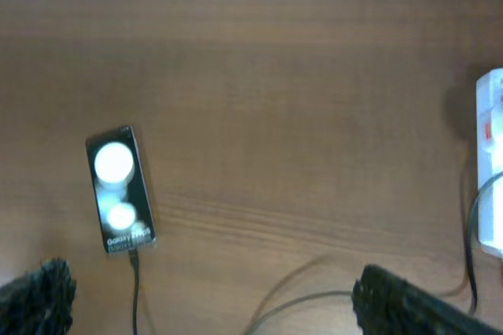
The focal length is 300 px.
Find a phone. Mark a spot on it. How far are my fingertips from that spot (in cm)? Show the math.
Where the fingertips would meet: at (216, 277), depth ≈ 9.5 cm
Phone: at (125, 217), depth ≈ 39.5 cm
Forward = object depth - fingertip depth = 39.5 - 9.5 = 30.0 cm
Right of the fingertips ≈ -12.0 cm
Down from the fingertips ≈ 3.1 cm
Straight-line distance = √(forward² + right² + down²) = √(30.0² + (-12.0)² + 3.1²) = 32.5 cm
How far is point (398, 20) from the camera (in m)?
0.41
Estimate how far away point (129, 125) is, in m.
0.43
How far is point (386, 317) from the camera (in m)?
0.08
